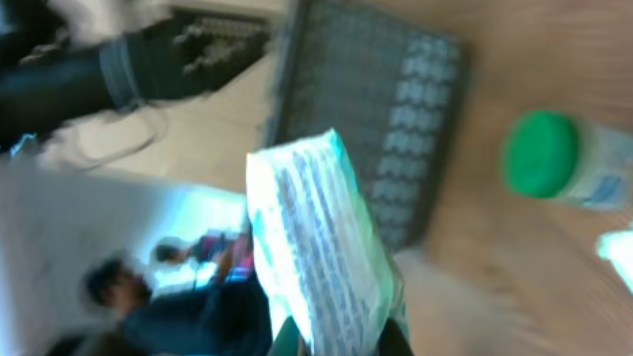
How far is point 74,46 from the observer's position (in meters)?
0.40

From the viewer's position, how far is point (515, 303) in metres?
0.42

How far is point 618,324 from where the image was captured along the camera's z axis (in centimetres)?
29.8

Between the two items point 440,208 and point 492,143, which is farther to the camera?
point 440,208

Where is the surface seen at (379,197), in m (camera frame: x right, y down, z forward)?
(0.094, 0.029, 0.641)

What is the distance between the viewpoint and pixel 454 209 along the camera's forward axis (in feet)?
1.89

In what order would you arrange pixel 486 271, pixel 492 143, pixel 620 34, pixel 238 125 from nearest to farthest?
pixel 620 34 < pixel 486 271 < pixel 492 143 < pixel 238 125

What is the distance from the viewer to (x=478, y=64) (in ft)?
1.91

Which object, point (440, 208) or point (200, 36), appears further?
point (440, 208)

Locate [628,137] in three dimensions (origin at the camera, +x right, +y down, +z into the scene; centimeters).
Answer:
(23.2, -3.0, 30.6)

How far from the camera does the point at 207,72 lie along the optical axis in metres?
0.39

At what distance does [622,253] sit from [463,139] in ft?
1.07

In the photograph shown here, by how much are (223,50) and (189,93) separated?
0.154 ft

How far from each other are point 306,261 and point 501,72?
1.699 feet

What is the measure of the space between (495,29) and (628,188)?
32.9 cm

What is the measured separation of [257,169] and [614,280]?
12.89 inches

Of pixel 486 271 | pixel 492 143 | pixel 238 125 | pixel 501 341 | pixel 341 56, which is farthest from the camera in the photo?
pixel 238 125

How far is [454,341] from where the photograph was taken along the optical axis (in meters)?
0.52

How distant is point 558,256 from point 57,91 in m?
0.45

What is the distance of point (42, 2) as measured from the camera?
0.39m

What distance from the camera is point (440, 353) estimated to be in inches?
21.26

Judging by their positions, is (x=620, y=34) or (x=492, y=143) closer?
(x=620, y=34)

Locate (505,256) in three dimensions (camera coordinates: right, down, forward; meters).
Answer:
(0.199, 0.082, 0.446)
